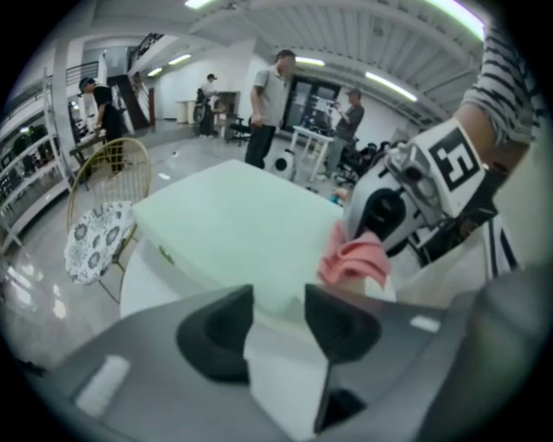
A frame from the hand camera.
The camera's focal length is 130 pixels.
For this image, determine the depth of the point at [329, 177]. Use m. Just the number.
2.36

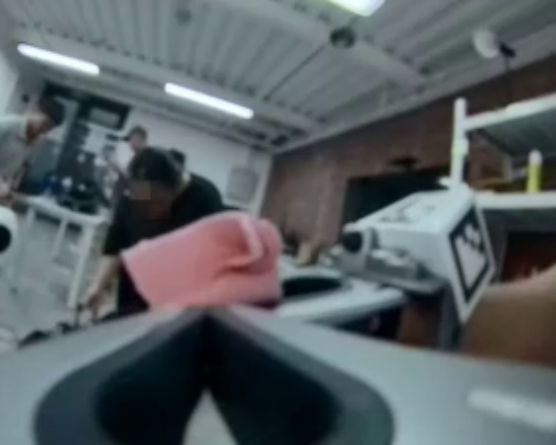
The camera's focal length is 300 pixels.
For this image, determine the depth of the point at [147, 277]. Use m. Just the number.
0.15

